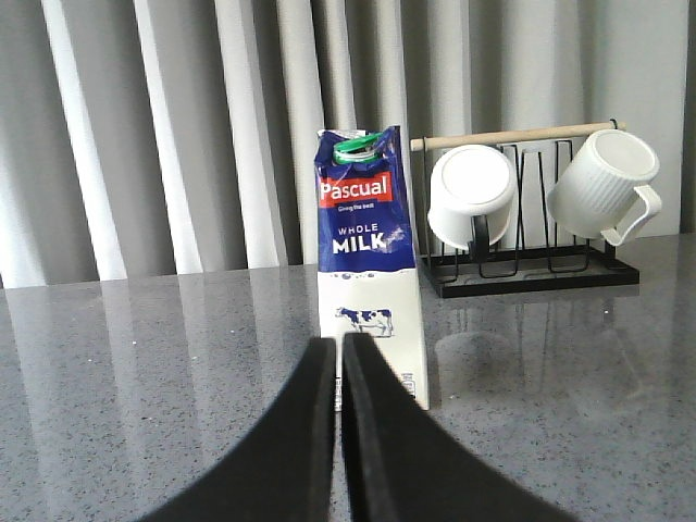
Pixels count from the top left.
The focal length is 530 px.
The cup at <610, 173> has a width of 98 mm.
